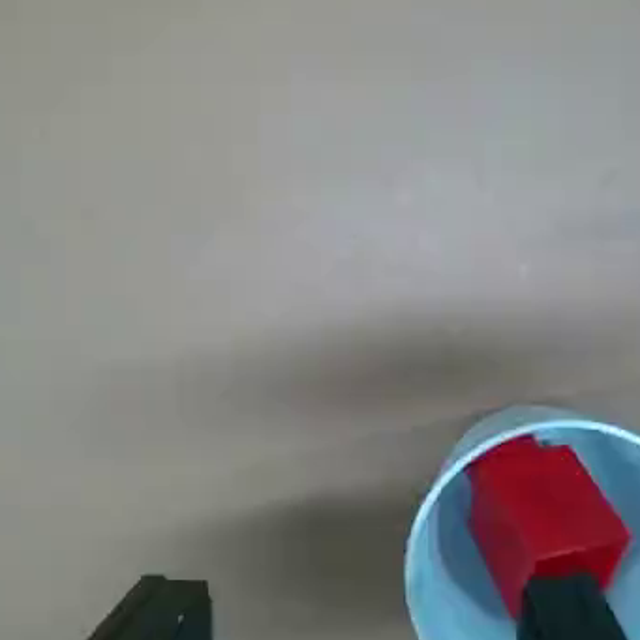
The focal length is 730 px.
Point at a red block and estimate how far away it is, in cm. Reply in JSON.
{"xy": [543, 522], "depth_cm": 20.1}
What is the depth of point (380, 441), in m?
0.253
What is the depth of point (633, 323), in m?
0.247
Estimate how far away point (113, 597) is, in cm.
26.1
